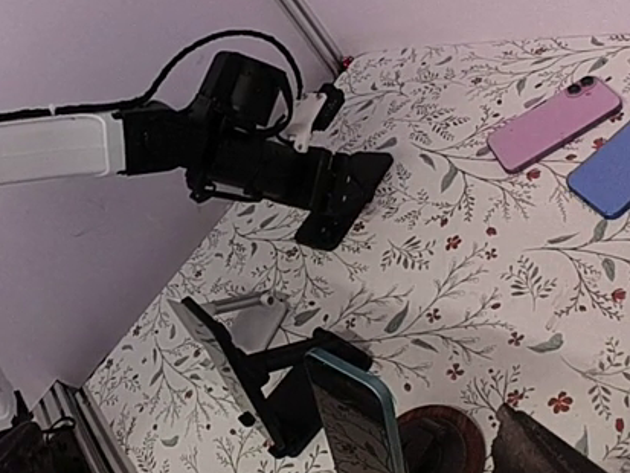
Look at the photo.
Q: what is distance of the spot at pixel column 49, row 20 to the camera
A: The camera is 62.1cm from the spot at pixel column 49, row 20.
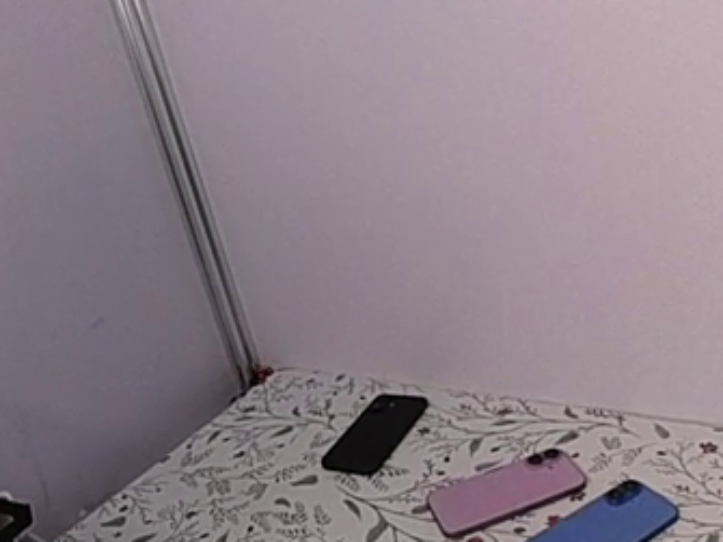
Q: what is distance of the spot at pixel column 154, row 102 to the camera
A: The camera is 93.8cm from the spot at pixel column 154, row 102.
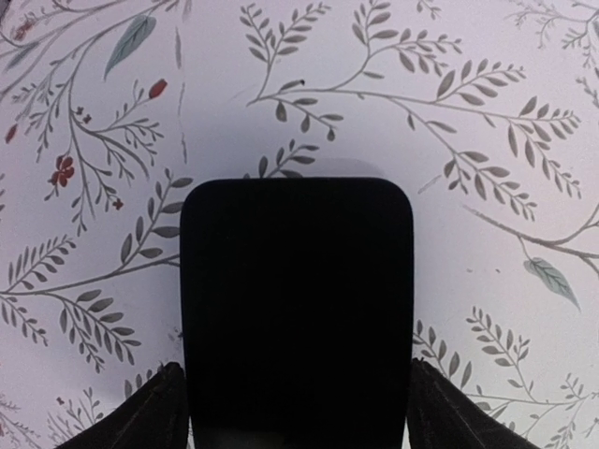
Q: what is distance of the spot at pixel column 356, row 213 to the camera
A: The camera is 9.2cm from the spot at pixel column 356, row 213.
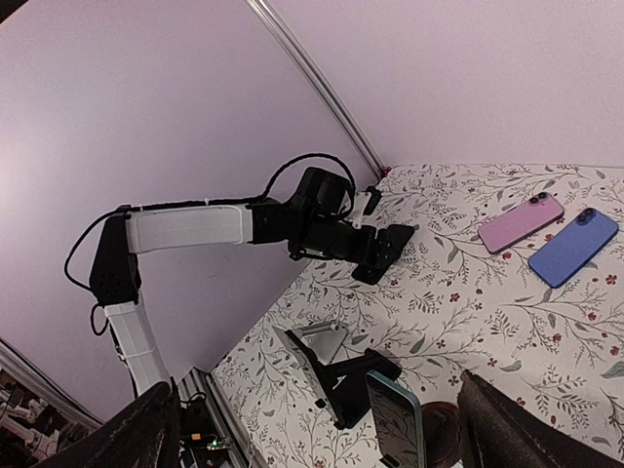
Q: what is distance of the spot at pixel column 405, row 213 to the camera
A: The camera is 70.0cm from the spot at pixel column 405, row 213.
